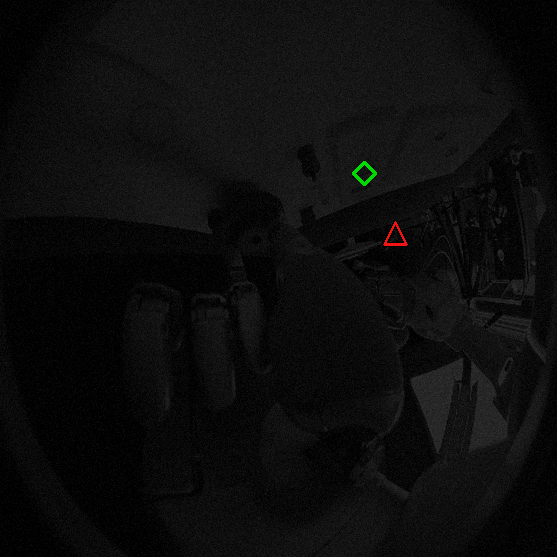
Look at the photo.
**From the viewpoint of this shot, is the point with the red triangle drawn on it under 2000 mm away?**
Yes

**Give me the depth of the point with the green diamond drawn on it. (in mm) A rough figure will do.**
130 mm

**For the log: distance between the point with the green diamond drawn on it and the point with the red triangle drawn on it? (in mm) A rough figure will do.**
1264 mm

